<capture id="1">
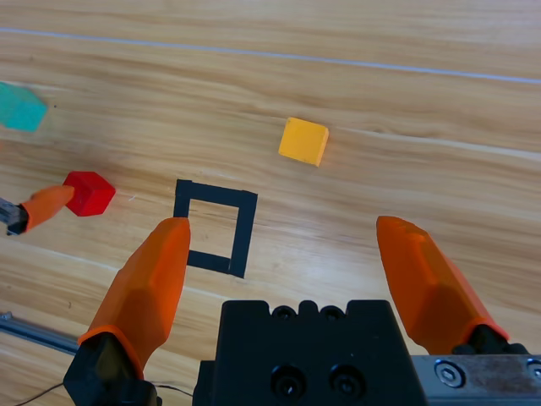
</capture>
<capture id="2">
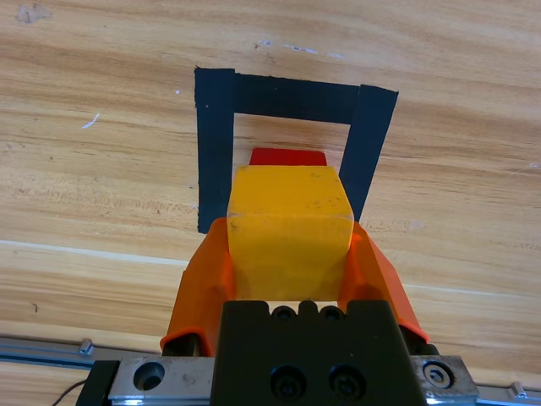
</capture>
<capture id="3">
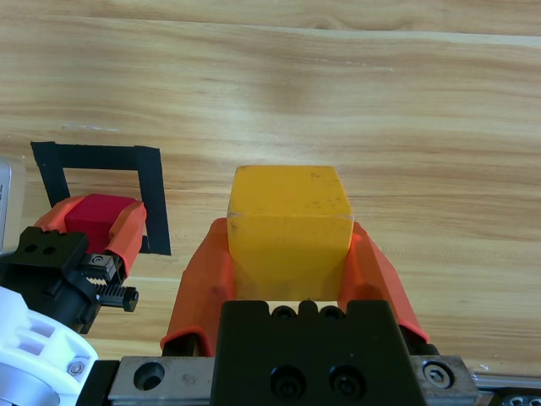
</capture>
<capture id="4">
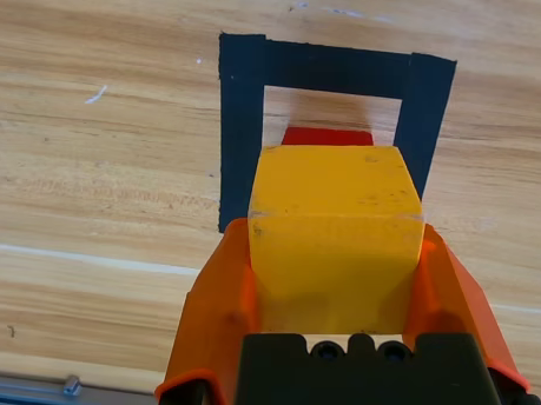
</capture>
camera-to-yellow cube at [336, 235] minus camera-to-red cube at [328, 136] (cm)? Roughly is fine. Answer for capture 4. about -10 cm
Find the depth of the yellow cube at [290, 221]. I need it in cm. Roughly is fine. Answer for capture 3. about 11 cm
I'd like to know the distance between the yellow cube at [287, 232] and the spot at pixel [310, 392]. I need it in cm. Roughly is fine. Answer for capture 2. about 6 cm
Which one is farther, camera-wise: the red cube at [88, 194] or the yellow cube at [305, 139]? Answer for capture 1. the red cube
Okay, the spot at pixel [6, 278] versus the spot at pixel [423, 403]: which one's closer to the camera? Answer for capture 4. the spot at pixel [423, 403]
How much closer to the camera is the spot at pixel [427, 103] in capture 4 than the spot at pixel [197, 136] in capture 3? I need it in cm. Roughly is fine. 5 cm
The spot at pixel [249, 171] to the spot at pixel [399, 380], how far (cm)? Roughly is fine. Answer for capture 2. about 9 cm
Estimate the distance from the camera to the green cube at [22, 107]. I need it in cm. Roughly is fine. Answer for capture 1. about 41 cm
